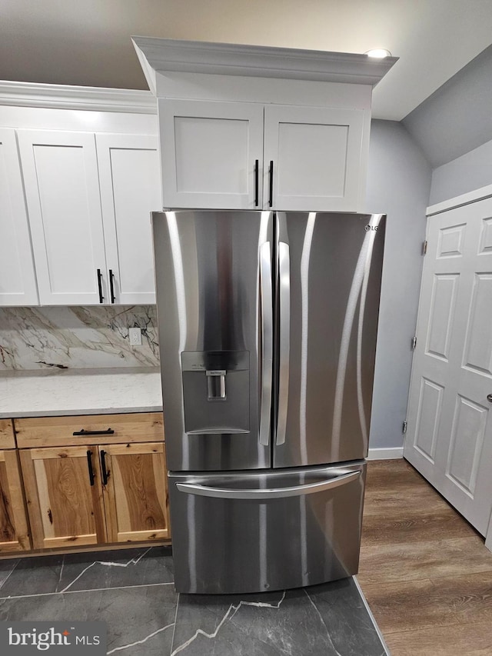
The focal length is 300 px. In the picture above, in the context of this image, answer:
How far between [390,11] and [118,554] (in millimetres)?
3092

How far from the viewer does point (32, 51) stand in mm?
1604

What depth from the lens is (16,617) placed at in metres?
1.41

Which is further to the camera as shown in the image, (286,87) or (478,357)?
(478,357)

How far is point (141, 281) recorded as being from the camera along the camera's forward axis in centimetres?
175

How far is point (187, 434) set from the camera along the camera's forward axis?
1305mm

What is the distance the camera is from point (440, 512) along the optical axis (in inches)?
83.0

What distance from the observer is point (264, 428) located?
130cm

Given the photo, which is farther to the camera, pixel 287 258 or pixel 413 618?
pixel 413 618

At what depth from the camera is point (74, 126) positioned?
1.56 metres

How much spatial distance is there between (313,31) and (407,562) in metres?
2.87

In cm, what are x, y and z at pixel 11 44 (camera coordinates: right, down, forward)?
(-121, -146, 155)

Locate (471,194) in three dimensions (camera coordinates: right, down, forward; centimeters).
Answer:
(143, -85, 190)

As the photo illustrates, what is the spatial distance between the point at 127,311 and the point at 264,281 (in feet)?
4.05

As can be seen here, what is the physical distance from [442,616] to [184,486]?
1.42 meters

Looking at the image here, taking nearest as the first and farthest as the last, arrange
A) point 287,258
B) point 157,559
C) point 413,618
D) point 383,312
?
point 287,258 < point 413,618 < point 157,559 < point 383,312

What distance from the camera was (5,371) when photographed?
2016 mm

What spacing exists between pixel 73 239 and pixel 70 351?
0.78 metres

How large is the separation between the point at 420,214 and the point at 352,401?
179 centimetres

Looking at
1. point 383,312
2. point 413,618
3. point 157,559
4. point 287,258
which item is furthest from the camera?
point 383,312

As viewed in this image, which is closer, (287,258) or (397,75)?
(287,258)

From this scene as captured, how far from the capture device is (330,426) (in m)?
1.36

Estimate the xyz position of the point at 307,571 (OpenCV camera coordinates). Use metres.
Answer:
(0.30, 1.21, 1.49)
